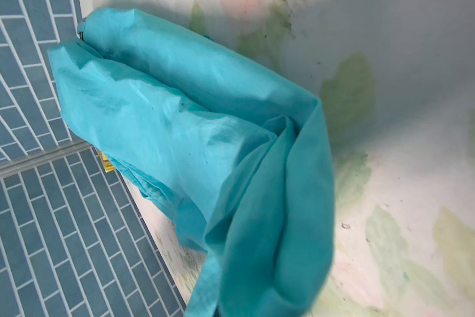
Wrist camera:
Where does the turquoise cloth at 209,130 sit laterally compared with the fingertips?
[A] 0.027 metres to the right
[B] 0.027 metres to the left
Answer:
[B]
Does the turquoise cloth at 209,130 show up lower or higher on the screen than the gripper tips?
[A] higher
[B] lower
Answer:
[A]
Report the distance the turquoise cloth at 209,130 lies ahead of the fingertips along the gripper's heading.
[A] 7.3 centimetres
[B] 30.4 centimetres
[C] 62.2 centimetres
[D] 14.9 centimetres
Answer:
[A]
